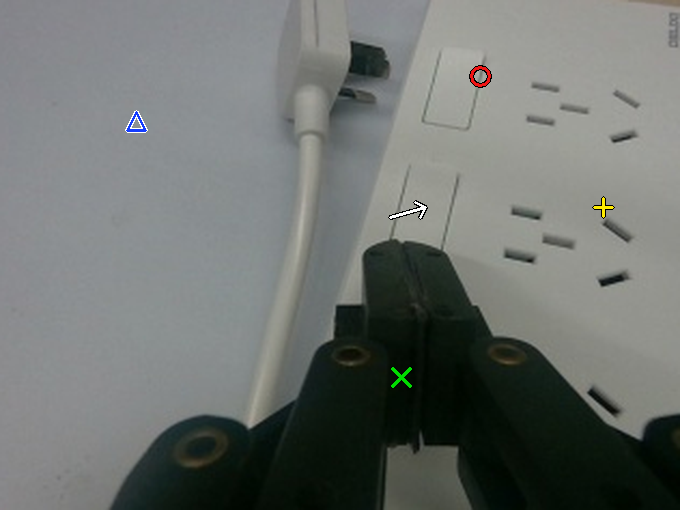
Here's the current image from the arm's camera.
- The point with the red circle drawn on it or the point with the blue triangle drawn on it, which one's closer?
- The point with the red circle drawn on it
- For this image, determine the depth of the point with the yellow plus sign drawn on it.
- 4.8 inches
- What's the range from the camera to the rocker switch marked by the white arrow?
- 5.0 inches
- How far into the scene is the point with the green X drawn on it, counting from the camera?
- 2.9 inches
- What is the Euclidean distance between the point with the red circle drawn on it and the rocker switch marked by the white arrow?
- 1.9 inches
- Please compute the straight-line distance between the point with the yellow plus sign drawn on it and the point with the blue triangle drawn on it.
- 6.5 inches
